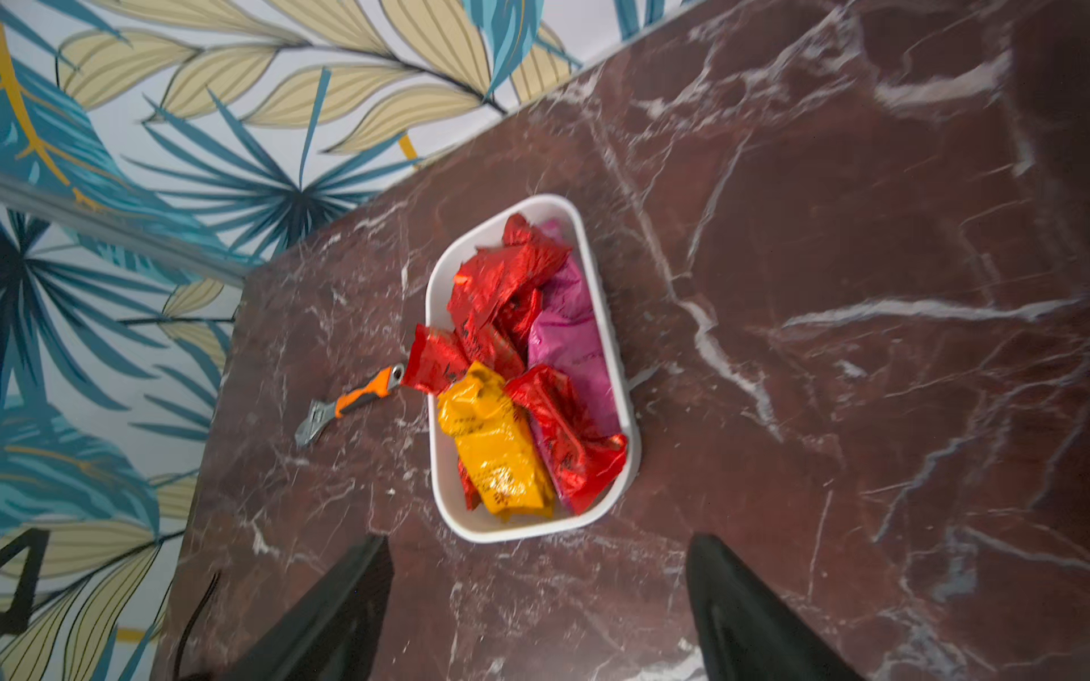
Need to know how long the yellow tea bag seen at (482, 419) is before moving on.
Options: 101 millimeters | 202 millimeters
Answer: 101 millimeters
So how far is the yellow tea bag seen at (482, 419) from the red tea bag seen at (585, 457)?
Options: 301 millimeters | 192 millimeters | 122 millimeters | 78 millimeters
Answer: 78 millimeters
